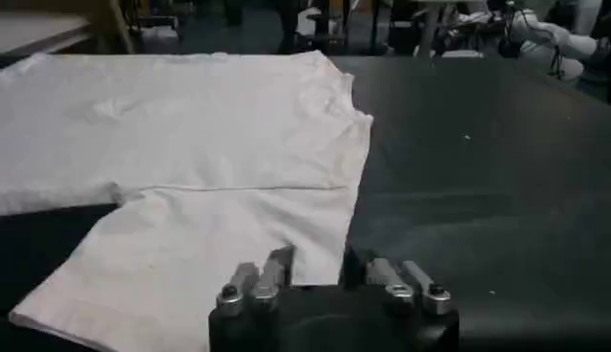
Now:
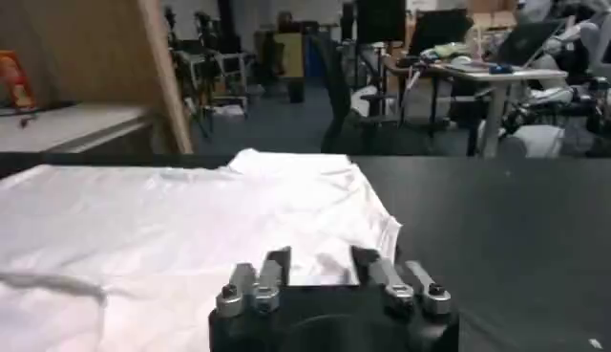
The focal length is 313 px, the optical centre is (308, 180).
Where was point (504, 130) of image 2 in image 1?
[434, 52]
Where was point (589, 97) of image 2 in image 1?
[500, 18]
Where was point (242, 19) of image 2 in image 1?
out of view
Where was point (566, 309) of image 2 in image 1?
[457, 124]
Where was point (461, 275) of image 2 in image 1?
[401, 113]
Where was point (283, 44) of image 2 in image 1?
out of view
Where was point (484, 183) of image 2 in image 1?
[417, 70]
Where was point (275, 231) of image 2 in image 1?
[274, 98]
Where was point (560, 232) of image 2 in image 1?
[461, 94]
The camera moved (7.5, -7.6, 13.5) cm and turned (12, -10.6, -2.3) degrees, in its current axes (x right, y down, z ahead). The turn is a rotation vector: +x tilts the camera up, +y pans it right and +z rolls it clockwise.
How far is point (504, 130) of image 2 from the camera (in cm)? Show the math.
In image 1: (434, 52)
Lens distortion: small
With the camera's turn undone = (434, 52) rotated by (-12, 10.6, 2.3) degrees = (501, 121)
Parallax in y = 121 - 130 = -9 px, too small to triangulate
Estimated depth ~ 164.6 cm
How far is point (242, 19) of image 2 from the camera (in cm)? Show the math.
In image 1: out of view, so can't triangulate
Estimated depth ~ 642.1 cm
